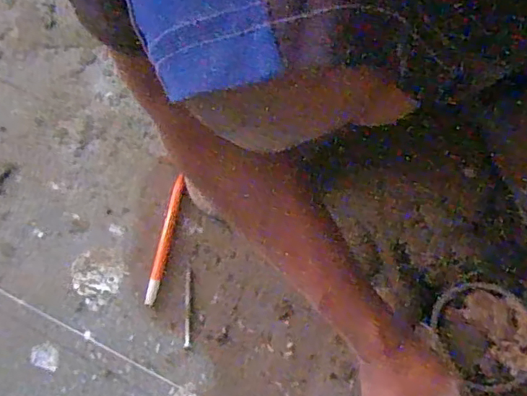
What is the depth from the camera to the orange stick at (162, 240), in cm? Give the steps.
Edges: (182, 175), (149, 306)
Actual span parallel to the image plane ~ 12.8 cm
Span in pixels = sqrt((182 - 149)**2 + (306 - 175)**2) = 135 px
Focal length ~ 550 px
Distance from the camera = focal length * actual span / span in pixels = 550 * 12.8 / 135 = 52.1 cm
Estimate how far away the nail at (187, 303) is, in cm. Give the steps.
Edges: (188, 266), (187, 349)
Actual span parallel to the image plane ~ 7.5 cm
Span in pixels = sqrt((188 - 187)**2 + (349 - 266)**2) = 83 px
Distance from the camera = focal length * actual span / span in pixels = 550 * 7.5 / 83 = 49.7 cm
